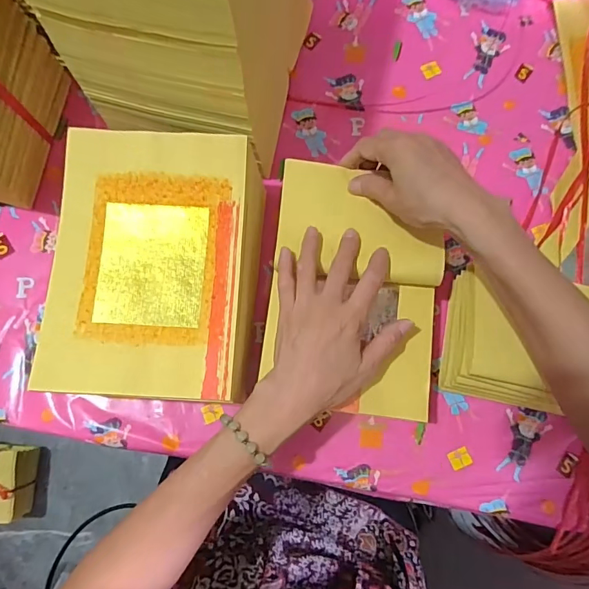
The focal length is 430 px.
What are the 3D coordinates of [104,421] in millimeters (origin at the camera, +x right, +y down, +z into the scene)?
(-187, 125, 412)

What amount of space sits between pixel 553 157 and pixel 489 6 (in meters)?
0.196

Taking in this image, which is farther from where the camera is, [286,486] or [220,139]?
[286,486]

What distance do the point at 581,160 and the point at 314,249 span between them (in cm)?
33.7

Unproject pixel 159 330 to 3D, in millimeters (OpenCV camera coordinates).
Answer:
(-113, 31, 355)

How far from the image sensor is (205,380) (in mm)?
344

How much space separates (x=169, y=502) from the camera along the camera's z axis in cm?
30.8

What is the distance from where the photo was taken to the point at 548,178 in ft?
1.627

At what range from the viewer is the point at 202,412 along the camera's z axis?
422 mm

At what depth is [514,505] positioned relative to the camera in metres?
0.409

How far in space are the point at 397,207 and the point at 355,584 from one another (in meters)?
0.385

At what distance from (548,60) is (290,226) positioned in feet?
1.284

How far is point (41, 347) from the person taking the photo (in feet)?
1.132

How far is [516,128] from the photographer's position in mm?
513

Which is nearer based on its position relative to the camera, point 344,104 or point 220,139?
point 220,139

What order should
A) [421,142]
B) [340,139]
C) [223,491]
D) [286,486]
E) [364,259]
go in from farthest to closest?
[286,486] → [340,139] → [364,259] → [421,142] → [223,491]

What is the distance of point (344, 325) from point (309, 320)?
0.094 feet

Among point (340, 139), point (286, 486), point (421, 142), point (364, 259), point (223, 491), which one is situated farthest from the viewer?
point (286, 486)

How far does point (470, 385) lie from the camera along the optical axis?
0.391 metres

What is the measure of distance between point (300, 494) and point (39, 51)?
59.2 centimetres

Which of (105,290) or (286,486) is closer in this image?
(105,290)

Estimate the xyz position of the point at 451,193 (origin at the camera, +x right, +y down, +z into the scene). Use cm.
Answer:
(12.0, -7.6, 33.6)

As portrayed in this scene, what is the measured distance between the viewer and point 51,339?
34.5 cm
